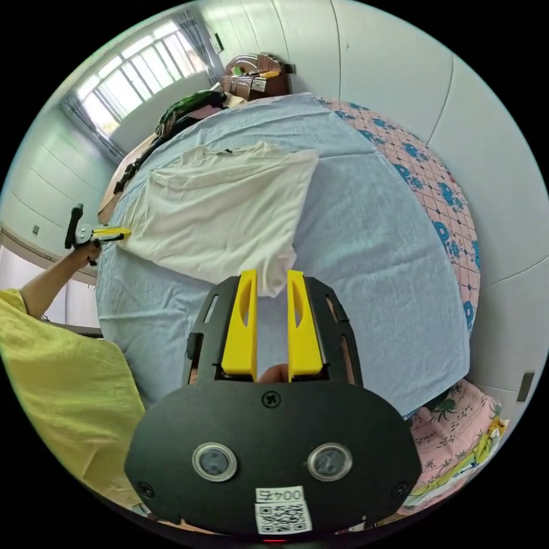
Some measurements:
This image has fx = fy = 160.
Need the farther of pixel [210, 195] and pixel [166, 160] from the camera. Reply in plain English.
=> Of pixel [210, 195] and pixel [166, 160], the one with the larger depth is pixel [166, 160].
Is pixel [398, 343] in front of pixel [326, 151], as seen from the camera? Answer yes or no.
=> yes
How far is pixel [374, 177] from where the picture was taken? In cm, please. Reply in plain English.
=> Pixel [374, 177] has a depth from the camera of 31.6 cm.
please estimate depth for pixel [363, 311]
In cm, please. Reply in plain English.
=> Measured from the camera, pixel [363, 311] is 25.4 cm away.
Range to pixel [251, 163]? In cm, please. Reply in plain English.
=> The camera sees pixel [251, 163] at a depth of 38.4 cm.
